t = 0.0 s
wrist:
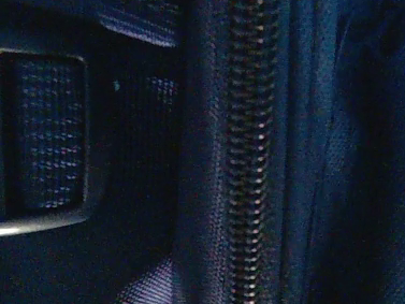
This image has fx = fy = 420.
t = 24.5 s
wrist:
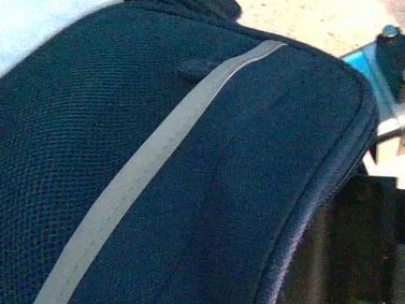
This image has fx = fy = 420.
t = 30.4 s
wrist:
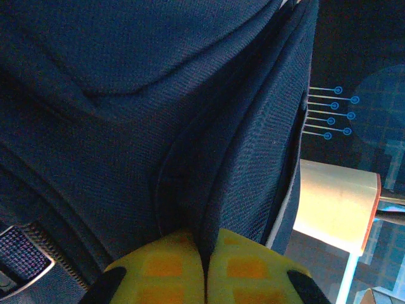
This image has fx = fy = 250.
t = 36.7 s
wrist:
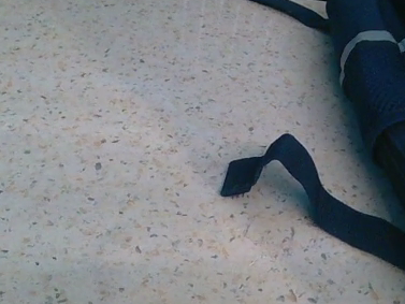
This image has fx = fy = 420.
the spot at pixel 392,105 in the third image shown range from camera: 21 in
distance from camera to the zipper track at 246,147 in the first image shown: 3 in
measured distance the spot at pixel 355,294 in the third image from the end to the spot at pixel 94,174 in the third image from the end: 4 in
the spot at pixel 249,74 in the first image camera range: 3 in
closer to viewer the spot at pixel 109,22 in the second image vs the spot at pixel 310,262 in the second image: the spot at pixel 310,262 in the second image
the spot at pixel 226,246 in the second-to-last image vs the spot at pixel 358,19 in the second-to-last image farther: the spot at pixel 358,19 in the second-to-last image
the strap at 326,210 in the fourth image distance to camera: 8 in
